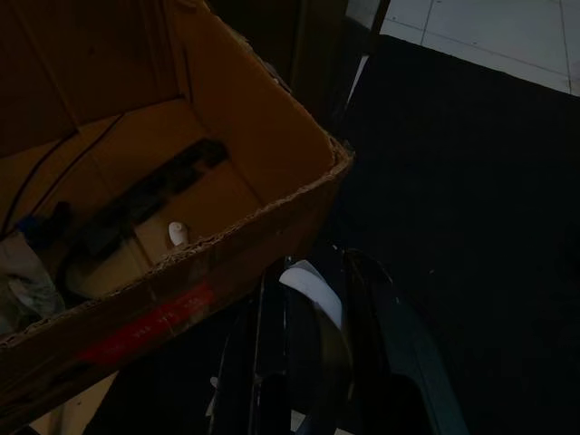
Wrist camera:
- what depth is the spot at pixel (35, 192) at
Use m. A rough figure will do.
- It's roughly 0.37 meters from the lens.
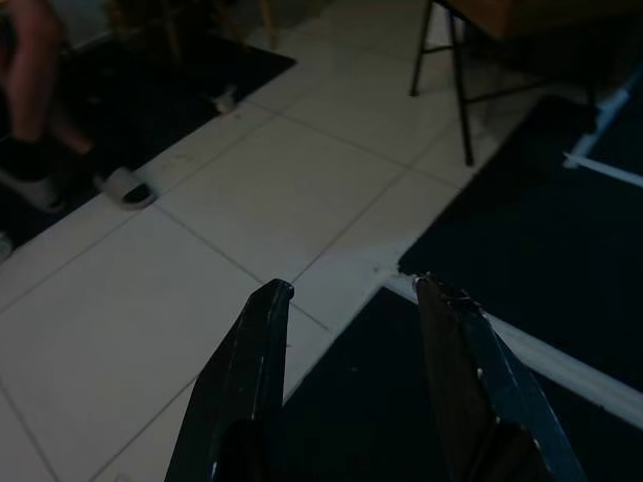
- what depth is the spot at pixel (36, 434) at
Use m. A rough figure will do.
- It's roughly 0.88 meters from the lens.
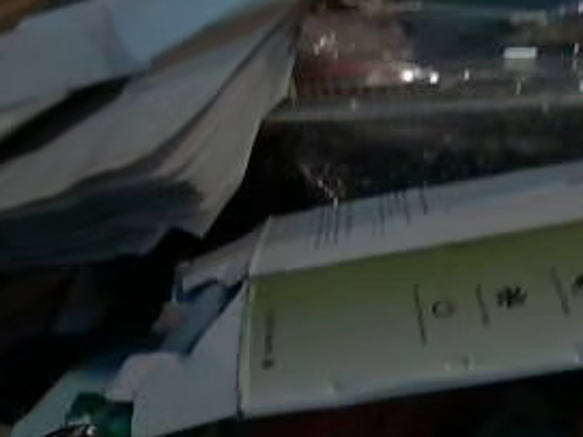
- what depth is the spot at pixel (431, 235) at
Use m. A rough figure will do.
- It's roughly 0.22 meters from the lens.
